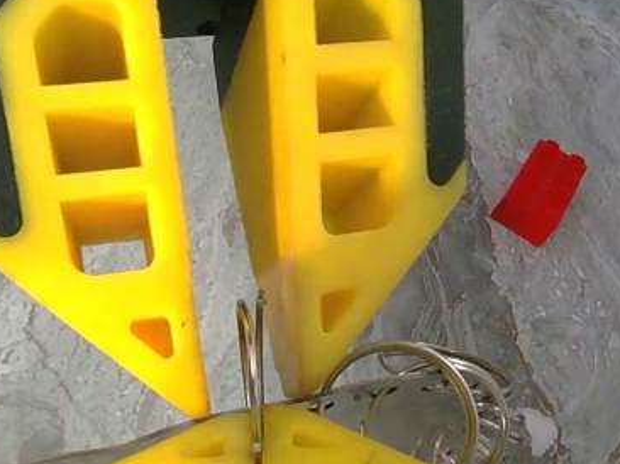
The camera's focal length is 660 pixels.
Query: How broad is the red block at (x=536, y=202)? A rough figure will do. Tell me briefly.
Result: Approximately 0.03 meters.
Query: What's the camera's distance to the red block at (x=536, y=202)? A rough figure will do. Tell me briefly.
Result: About 0.36 meters.
